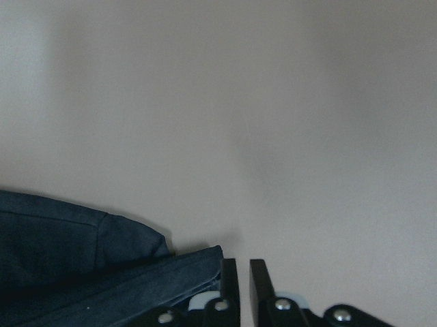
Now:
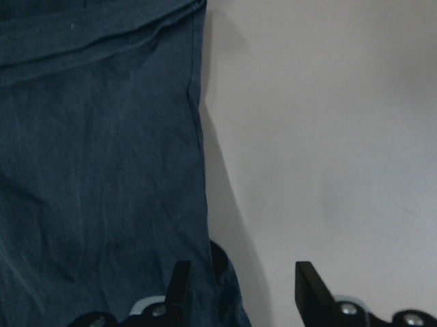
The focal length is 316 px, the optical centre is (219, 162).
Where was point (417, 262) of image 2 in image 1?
out of view
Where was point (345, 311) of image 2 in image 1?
on the gripper
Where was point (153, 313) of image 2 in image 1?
on the gripper
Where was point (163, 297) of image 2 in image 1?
on the gripper
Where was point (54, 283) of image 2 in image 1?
out of view
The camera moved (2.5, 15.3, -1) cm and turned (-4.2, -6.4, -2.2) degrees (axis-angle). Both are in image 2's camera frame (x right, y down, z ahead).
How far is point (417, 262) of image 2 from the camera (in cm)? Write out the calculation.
In image 1: out of view, so can't triangulate
Depth by eye ≈ 20.1 cm
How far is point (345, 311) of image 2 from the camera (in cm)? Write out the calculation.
In image 1: it moves with the camera, so can't triangulate
Depth by eye ≈ 10.2 cm
